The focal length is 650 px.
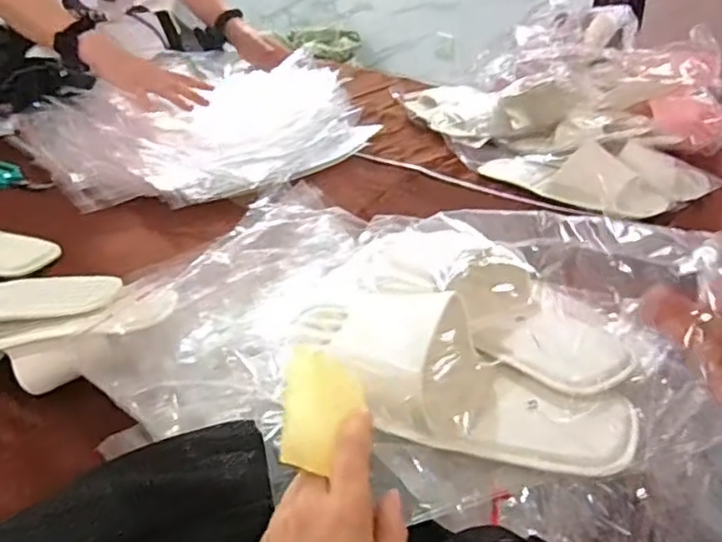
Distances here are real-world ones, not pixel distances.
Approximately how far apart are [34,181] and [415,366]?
66.4 cm

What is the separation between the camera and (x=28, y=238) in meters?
0.723

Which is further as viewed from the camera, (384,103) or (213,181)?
(384,103)

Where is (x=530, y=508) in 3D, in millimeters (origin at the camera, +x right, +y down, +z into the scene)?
(112, 156, 428)

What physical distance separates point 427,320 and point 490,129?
0.693 meters

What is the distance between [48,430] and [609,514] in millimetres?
417

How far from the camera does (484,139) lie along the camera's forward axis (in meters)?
1.066

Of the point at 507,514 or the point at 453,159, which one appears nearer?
the point at 507,514

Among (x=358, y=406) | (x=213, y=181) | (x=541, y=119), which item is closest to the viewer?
(x=358, y=406)

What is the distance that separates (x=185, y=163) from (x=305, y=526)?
2.133 feet

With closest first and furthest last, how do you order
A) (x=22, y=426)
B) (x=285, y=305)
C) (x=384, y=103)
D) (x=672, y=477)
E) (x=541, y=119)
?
(x=22, y=426) < (x=285, y=305) < (x=541, y=119) < (x=384, y=103) < (x=672, y=477)

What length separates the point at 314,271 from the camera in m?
0.632

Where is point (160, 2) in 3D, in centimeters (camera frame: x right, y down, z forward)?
(-36.5, -48.7, 117.7)

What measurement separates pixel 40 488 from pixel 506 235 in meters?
0.410

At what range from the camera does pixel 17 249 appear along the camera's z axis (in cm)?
71.0

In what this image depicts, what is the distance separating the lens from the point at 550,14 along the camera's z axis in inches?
42.82

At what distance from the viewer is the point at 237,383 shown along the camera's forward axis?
514 millimetres

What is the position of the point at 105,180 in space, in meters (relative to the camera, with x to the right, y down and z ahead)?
(-0.343, -0.122, 0.872)

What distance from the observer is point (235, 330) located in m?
0.591

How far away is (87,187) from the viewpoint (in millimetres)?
868

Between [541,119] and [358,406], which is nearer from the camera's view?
[358,406]

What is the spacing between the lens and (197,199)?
0.836 metres

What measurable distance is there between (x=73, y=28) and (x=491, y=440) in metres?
0.869
